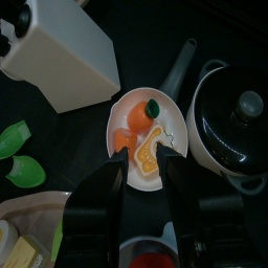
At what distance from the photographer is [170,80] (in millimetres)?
267

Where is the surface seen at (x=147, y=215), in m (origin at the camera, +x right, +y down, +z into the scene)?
(0.020, 0.088, 0.248)

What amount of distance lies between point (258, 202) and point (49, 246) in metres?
0.319

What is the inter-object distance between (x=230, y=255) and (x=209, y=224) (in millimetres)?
11

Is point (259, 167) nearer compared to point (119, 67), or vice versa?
point (259, 167)

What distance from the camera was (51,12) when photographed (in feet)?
0.564

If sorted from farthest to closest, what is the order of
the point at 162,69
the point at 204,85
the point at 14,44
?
the point at 162,69, the point at 204,85, the point at 14,44

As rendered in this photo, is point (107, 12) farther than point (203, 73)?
Yes

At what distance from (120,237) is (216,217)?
198 millimetres

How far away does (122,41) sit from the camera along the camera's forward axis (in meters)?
0.318

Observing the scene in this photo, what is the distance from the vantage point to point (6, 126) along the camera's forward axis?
0.925ft

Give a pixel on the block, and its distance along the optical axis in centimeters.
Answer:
[62, 52], 18.2 centimeters

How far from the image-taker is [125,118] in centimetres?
27.2

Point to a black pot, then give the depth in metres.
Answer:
(236,115), 0.202 metres

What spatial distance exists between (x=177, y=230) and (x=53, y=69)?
18.9cm

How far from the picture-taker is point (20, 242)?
212 millimetres

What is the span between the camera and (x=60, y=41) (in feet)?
0.572

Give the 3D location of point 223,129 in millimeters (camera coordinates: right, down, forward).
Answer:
(113, -8, 207)

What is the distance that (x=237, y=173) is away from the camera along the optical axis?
0.201 meters
